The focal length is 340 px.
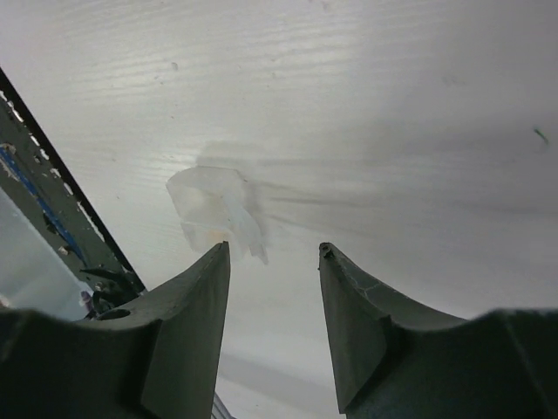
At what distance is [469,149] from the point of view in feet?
0.443

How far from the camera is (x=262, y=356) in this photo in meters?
0.349

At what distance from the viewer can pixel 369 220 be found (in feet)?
0.588

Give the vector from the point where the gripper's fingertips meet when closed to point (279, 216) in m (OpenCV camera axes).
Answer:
(0.002, -0.014, 0.056)

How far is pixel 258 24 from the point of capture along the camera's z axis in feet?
0.455

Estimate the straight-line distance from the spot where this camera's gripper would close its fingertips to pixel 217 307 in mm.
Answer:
43

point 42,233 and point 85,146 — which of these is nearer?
point 85,146

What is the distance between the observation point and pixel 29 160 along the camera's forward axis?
288 mm

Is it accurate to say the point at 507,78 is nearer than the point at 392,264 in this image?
Yes

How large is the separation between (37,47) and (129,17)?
0.272 feet

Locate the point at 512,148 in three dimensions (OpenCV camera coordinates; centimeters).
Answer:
(8.9, -2.4, 12.8)

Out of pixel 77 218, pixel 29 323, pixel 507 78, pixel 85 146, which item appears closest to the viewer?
pixel 29 323

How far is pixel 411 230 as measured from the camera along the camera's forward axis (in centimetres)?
17.2

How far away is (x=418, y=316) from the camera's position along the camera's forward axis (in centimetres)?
7.1

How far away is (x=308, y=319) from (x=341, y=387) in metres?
0.169

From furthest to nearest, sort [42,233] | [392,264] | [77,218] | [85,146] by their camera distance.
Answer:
[42,233]
[77,218]
[85,146]
[392,264]

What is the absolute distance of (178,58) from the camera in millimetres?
165

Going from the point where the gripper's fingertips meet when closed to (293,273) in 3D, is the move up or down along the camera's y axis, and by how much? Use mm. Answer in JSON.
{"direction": "down", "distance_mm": 27}

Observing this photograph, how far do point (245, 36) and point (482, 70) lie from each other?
9.3cm

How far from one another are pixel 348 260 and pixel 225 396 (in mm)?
475

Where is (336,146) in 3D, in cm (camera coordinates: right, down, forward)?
(2.7, -3.0, 16.0)

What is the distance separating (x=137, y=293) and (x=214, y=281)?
30.7 cm

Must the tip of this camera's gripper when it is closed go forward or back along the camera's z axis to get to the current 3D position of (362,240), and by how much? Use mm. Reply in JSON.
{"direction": "forward", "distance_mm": 41}

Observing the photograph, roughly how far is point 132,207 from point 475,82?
0.800 feet

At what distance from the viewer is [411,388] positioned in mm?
56

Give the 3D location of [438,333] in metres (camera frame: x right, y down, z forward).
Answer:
(0.020, 0.016, 0.043)
